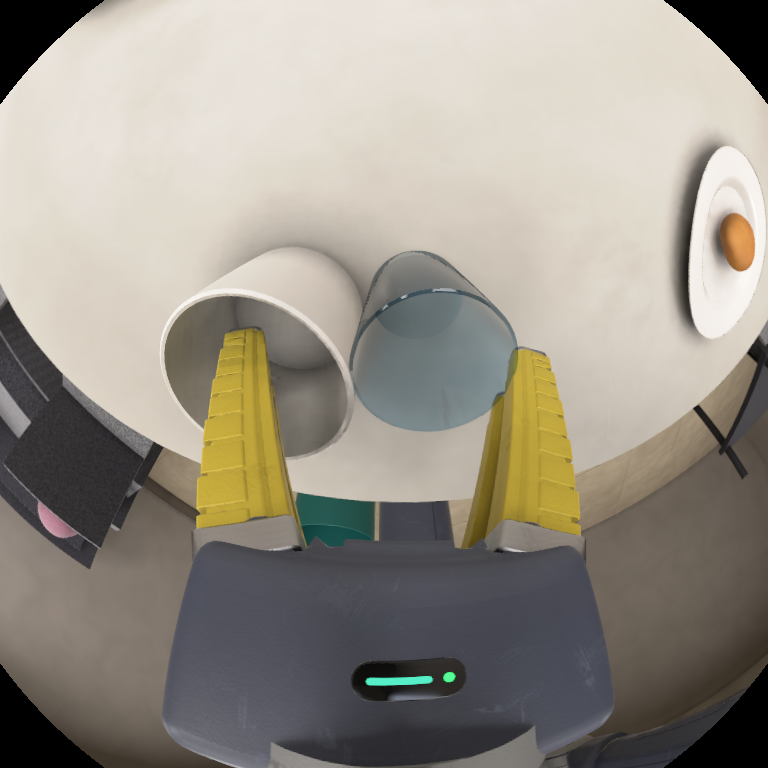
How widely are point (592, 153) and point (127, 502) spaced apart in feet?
6.690

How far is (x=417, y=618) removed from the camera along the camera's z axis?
38mm

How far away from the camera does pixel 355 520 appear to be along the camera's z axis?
1.228 metres

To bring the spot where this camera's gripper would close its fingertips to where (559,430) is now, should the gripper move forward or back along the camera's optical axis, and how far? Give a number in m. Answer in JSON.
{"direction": "back", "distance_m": 0.061}

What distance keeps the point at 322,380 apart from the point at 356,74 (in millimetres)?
205

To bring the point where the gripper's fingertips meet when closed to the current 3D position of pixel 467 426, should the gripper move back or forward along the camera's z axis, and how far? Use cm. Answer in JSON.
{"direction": "forward", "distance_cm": 11.6}

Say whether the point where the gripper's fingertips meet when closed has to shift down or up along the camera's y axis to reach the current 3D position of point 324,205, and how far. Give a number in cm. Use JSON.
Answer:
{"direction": "up", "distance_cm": 10.1}

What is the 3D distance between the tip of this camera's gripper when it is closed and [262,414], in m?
0.077

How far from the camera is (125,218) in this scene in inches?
5.17

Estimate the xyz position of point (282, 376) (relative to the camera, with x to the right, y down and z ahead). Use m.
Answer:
(-0.076, -0.006, 0.204)

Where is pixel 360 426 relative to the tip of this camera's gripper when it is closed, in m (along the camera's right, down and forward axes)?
(-0.024, 0.047, 0.115)

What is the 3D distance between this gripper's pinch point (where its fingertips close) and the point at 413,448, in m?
0.155

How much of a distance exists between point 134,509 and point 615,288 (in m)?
2.875

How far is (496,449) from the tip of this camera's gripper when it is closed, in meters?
0.066

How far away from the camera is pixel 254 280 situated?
0.328 ft

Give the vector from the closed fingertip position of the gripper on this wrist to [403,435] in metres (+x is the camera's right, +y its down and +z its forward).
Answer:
(0.016, 0.057, 0.123)

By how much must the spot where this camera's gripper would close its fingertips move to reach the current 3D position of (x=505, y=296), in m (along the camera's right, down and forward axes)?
(0.083, -0.054, 0.037)

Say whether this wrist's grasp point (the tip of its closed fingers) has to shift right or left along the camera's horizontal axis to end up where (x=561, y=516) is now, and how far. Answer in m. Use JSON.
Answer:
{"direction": "right", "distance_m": 0.044}

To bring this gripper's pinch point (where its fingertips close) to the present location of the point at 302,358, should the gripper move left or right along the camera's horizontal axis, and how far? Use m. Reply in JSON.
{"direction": "left", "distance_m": 0.064}

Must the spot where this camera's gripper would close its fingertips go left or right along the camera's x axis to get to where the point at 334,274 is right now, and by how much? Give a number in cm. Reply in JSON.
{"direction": "left", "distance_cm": 3.0}
